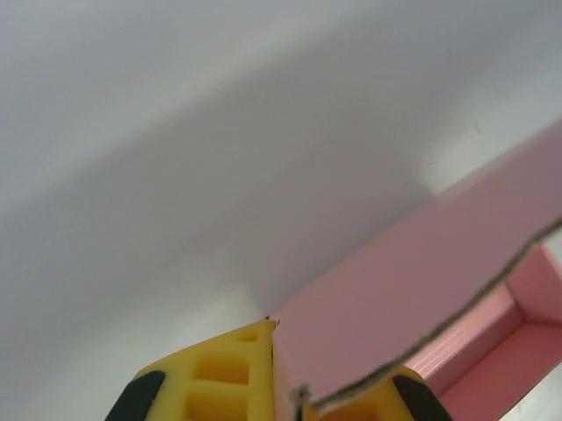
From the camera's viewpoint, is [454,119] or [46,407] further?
[454,119]

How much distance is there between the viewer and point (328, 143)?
0.252 metres

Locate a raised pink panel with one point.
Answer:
[413, 289]

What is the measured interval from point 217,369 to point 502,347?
0.213m

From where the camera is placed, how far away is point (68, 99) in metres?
0.255

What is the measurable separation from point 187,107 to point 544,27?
30.7 cm

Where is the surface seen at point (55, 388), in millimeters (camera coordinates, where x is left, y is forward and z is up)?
(130, 199, -104)

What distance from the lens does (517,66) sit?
27.8 centimetres

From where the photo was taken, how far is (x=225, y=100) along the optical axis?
0.852 feet

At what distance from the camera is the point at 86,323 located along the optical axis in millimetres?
210

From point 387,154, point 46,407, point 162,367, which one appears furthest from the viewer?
point 387,154

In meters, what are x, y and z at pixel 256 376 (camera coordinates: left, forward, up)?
(0.004, 0.064, -0.031)

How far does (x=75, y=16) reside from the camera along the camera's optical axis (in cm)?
27.7

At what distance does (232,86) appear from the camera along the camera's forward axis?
263 mm

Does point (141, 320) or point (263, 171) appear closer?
point (141, 320)

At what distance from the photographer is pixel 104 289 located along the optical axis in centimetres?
21.6

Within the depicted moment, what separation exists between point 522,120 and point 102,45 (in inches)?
13.14

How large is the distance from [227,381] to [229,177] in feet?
0.592
